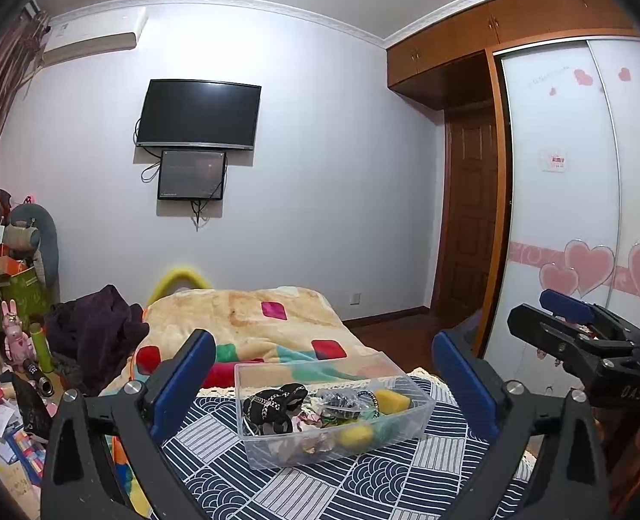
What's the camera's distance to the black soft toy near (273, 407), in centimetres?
27.4 cm
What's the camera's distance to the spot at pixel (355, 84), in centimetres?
170.4 cm
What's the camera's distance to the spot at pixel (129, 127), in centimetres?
111.3 cm
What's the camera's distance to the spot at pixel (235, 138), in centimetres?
137.7 cm
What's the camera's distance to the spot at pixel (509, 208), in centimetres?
110.0 cm
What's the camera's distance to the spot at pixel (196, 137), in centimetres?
126.8 cm
